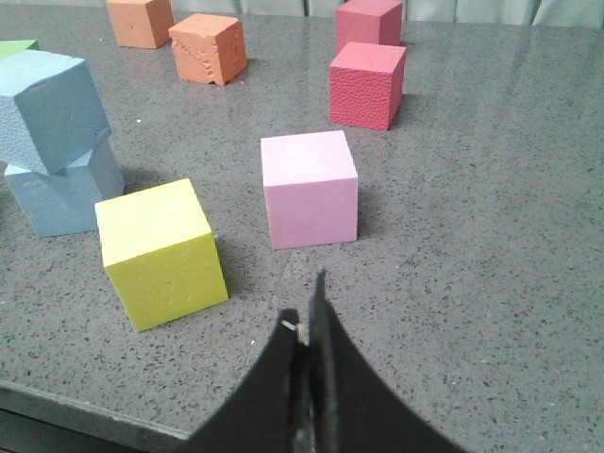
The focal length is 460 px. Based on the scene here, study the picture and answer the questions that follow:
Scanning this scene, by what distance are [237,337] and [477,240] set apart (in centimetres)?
18.4

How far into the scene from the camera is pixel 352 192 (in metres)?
0.31

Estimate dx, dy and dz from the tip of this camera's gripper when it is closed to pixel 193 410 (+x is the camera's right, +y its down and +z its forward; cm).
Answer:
(-6.0, 7.3, 13.6)

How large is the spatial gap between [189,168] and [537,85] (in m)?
0.39

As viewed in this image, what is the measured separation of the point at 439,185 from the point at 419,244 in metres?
0.07

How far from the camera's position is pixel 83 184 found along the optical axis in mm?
341

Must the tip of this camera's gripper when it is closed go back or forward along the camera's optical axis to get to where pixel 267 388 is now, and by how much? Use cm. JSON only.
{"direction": "back", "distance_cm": 3.8}

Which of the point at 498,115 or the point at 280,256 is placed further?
the point at 498,115

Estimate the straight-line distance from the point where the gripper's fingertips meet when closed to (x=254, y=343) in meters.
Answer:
0.17

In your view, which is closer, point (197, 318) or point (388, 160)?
point (197, 318)

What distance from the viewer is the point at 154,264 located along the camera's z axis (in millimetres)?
265

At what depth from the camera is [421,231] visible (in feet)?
1.14

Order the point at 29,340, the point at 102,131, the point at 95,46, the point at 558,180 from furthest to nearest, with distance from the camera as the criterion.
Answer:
the point at 95,46
the point at 558,180
the point at 102,131
the point at 29,340

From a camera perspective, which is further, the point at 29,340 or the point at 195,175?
the point at 195,175

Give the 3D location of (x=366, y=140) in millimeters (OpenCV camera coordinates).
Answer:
(65, -72, 447)

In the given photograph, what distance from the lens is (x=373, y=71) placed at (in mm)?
423

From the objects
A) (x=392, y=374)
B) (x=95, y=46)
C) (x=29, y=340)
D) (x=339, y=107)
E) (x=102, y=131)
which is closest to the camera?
(x=392, y=374)

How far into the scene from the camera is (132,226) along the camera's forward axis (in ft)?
0.91

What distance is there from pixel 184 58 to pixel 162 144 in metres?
0.14

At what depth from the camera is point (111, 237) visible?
269 millimetres

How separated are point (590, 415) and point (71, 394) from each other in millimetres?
278

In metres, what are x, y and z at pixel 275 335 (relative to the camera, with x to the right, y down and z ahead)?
(-0.005, 0.025, 0.097)

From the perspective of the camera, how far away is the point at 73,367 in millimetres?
276

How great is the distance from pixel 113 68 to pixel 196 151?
25.1 centimetres

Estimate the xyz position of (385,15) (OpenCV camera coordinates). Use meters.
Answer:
(0.100, -0.231, 0.540)

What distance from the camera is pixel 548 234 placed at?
0.34m

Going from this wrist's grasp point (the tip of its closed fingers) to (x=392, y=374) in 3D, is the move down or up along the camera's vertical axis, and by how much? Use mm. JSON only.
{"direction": "down", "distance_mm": 57}
